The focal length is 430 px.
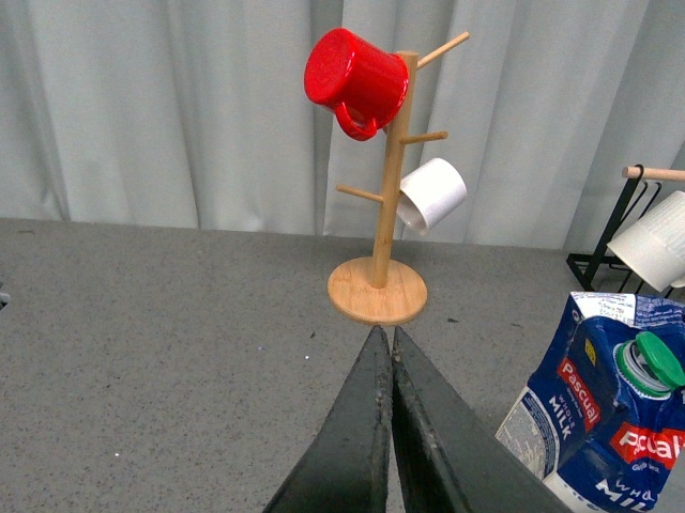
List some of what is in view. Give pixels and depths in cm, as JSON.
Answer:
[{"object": "red mug", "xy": [353, 78], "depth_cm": 35.2}, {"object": "wooden mug tree", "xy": [384, 214], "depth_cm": 49.1}, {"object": "milk", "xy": [610, 410], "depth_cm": 22.1}]

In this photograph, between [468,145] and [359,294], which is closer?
[359,294]

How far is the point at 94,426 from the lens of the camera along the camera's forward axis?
381 millimetres

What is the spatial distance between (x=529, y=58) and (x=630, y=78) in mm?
149

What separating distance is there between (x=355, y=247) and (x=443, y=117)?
224 millimetres

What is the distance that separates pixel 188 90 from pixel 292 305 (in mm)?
323

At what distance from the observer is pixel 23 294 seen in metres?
0.523

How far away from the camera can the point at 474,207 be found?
2.159 ft

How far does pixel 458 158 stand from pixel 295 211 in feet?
0.819

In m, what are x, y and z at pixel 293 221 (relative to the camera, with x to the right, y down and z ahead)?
(-0.075, -0.065, 0.666)

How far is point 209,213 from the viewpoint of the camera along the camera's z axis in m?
0.673

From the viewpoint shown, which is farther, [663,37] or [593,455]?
[663,37]

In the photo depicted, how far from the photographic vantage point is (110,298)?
0.526 meters

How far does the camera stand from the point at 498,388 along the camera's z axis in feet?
1.470

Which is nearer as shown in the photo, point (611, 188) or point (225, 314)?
point (225, 314)

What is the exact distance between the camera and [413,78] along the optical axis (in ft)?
1.338

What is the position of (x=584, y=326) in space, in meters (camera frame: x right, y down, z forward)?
(0.138, 0.036, 0.241)

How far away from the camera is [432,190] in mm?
479
